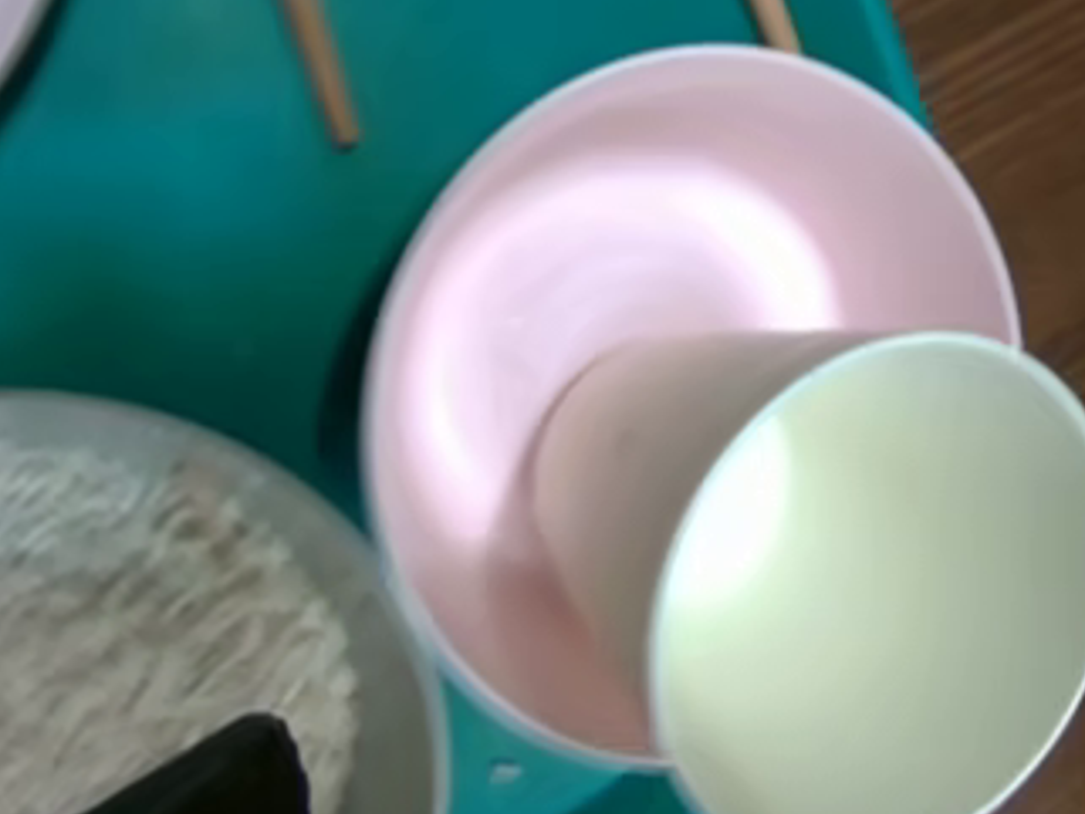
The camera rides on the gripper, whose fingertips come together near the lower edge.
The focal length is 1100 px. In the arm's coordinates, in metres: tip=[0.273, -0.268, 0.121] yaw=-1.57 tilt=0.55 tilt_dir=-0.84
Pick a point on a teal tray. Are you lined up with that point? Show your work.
Teal tray: at (143, 244)
Going straight down, the gripper lands at: (453, 530)
Gap right in the image ≈ -0.046 m
Gap up in the image ≈ 0.048 m
Image right, in the arm's axes = (cos(yaw), sin(yaw)) = (cos(-1.57), sin(-1.57)) = (0.001, -1.000)
Image up, in the arm's axes = (-sin(yaw), cos(yaw)) = (1.000, 0.001)
Move = gap right × image right + gap up × image up = -0.046 × (0.001, -1.000) + 0.048 × (1.000, 0.001) = (0.048, 0.046) m
New position = tip + move = (0.273, -0.268) + (0.048, 0.046) = (0.321, -0.222) m
Length of the move = √(0.048² + 0.046²) = 0.066 m
Lined up (within 0.02 m)? 0.066 ≥ 0.02, so no
